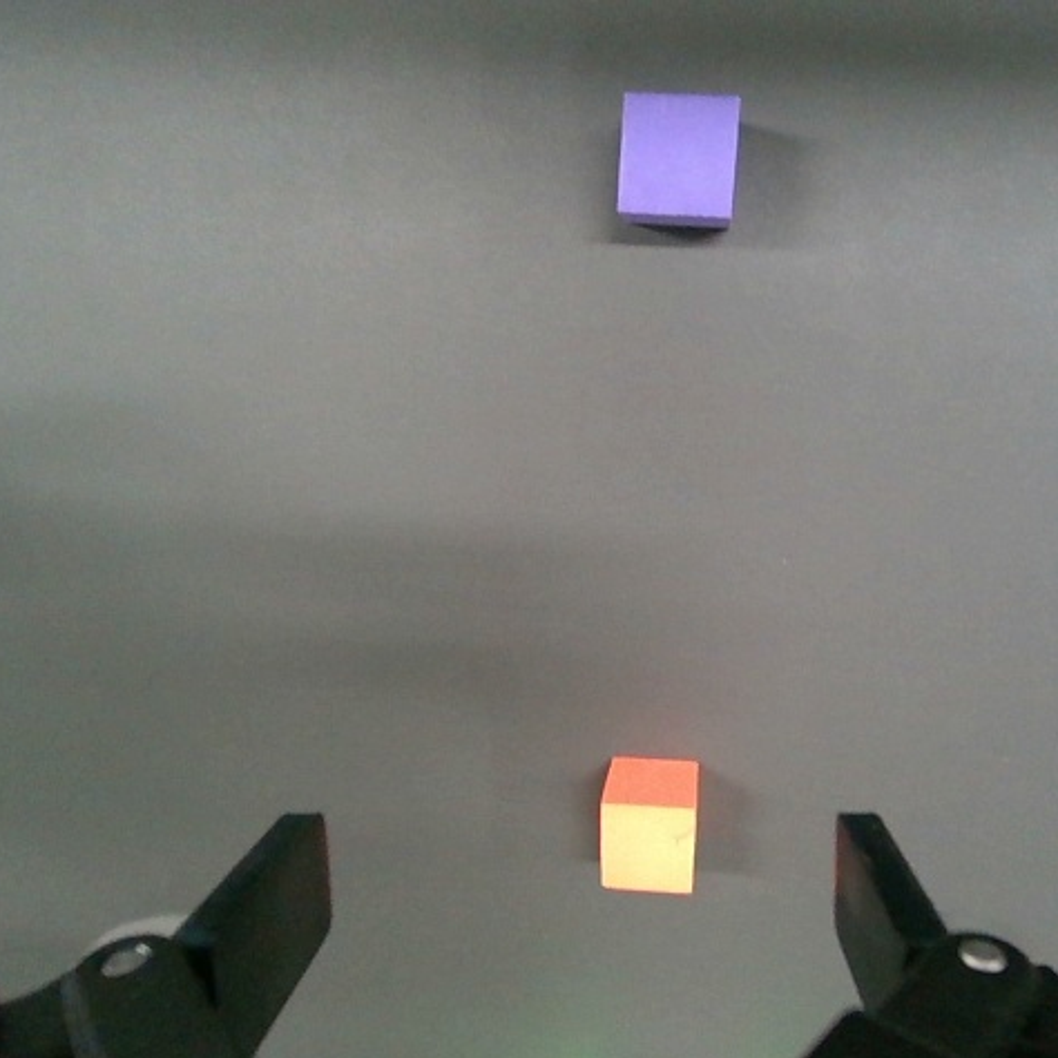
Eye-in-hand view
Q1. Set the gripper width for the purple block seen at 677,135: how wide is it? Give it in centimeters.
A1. 6.1 cm

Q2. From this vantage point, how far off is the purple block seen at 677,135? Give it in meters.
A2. 0.454 m

